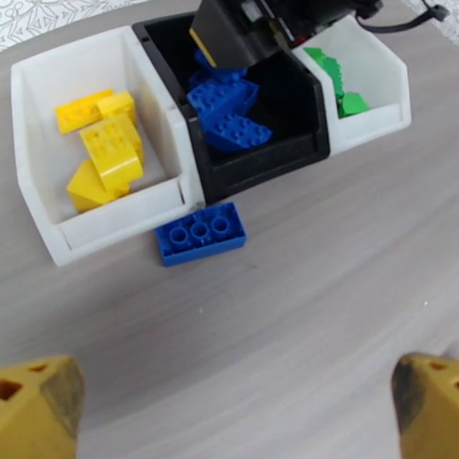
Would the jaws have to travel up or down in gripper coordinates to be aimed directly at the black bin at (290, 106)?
up
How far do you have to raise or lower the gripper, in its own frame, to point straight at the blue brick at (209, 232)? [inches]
2.1 down
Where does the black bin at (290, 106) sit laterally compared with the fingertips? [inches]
2.2 right
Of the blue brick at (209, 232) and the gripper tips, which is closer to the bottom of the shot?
the gripper tips
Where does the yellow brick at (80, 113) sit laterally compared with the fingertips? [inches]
5.7 left
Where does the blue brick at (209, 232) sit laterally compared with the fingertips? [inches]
0.6 left
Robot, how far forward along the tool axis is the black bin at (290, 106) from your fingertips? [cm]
26.4
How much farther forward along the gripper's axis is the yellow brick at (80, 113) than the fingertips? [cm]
26.7
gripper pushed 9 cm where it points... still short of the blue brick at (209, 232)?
yes
